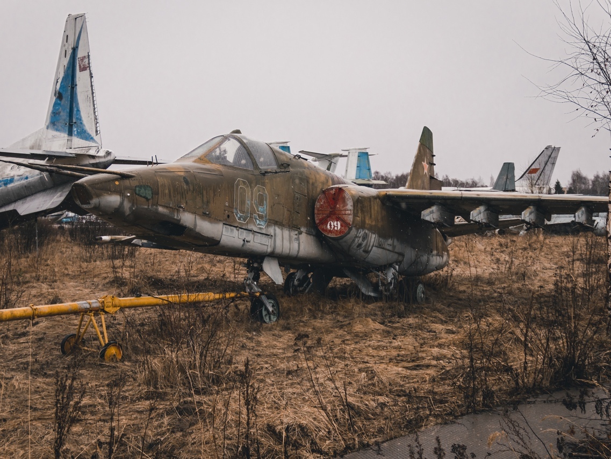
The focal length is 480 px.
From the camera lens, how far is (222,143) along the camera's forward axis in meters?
7.18

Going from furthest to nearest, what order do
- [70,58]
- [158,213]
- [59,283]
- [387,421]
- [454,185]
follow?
1. [454,185]
2. [70,58]
3. [59,283]
4. [158,213]
5. [387,421]

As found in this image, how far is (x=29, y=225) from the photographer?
17.2 meters

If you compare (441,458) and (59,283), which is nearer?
(441,458)

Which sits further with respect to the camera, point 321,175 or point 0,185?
point 0,185

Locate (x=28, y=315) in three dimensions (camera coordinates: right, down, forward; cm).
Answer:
(-274, 85, 463)

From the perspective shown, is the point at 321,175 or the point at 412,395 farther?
the point at 321,175

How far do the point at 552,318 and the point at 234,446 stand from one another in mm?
6240

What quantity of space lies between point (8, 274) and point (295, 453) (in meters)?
9.26

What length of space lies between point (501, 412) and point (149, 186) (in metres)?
4.28

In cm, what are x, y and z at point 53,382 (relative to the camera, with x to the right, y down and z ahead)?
(-243, 147, 452)

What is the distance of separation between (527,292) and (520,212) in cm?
264

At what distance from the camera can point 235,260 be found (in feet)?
50.6

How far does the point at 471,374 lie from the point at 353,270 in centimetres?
550

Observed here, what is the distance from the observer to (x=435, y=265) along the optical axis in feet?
36.3

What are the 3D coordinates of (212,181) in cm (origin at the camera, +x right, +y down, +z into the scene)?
(-126, -66, 642)

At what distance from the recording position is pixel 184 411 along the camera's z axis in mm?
3806

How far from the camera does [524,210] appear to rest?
858 centimetres

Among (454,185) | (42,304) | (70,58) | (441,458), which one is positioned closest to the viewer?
(441,458)

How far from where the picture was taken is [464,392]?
4067 millimetres

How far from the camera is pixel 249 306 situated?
8.86 m

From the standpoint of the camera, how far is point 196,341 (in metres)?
4.82

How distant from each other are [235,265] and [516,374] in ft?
37.6
